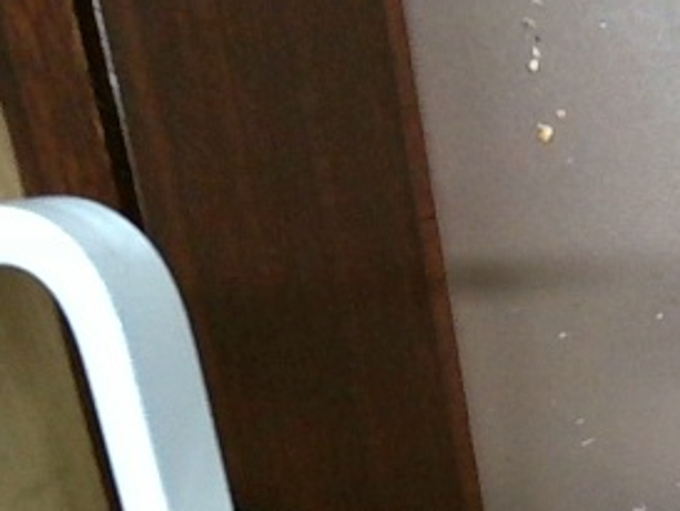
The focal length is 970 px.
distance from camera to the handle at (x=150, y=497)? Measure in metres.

roughly 0.124 m

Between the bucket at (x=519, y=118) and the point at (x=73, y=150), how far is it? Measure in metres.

can't see any bucket

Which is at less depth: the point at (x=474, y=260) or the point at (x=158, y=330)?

the point at (x=158, y=330)

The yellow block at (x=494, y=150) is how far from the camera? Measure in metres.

can't see any yellow block

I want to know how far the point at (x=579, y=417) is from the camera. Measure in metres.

roughly 0.261 m

